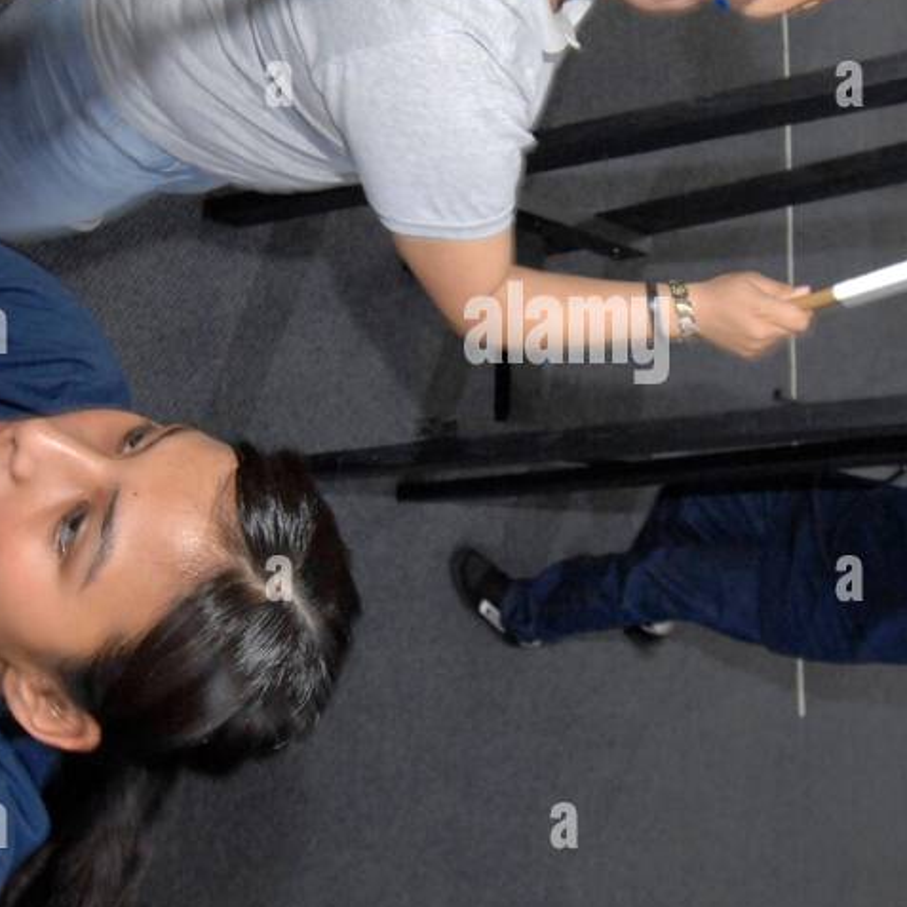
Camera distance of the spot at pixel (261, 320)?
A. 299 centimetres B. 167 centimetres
A.
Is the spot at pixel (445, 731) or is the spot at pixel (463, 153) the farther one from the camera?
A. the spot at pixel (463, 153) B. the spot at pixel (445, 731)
B.
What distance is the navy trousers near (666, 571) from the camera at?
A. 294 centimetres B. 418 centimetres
A.
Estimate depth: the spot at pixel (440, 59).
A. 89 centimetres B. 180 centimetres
B.
